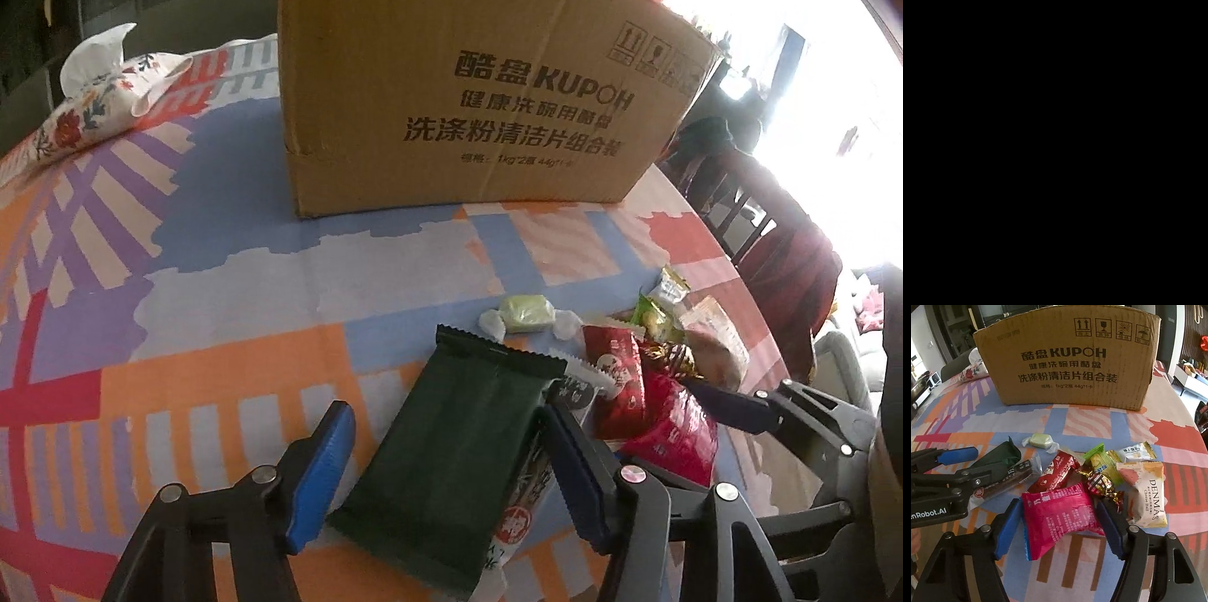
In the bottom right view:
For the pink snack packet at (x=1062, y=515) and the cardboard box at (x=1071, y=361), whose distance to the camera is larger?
The cardboard box.
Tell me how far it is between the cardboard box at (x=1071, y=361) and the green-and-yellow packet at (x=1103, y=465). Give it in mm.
124 mm.
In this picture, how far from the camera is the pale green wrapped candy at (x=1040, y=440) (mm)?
160 mm.
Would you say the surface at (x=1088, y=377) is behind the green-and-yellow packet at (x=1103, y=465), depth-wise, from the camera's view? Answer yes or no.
Yes.
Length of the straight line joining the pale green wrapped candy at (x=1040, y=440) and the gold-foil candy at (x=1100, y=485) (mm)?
85 mm.
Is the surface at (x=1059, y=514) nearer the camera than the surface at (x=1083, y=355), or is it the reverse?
The surface at (x=1059, y=514).
